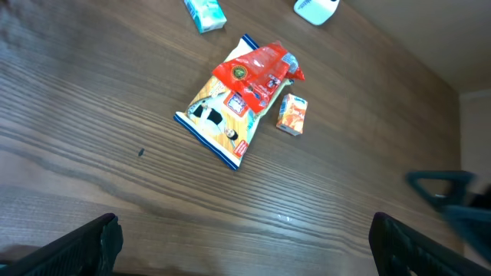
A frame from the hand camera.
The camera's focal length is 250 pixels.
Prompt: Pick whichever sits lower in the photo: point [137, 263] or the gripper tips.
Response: Point [137, 263] is lower in the photo.

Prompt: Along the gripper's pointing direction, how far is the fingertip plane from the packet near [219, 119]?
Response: About 312 millimeters, forward only.

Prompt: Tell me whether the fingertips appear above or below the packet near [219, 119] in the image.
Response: The fingertips appear below the packet near [219, 119] in the image.

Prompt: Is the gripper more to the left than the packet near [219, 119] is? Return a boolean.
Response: False

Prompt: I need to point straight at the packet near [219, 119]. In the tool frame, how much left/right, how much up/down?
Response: Go 45 millimeters to the left and 80 millimeters down.

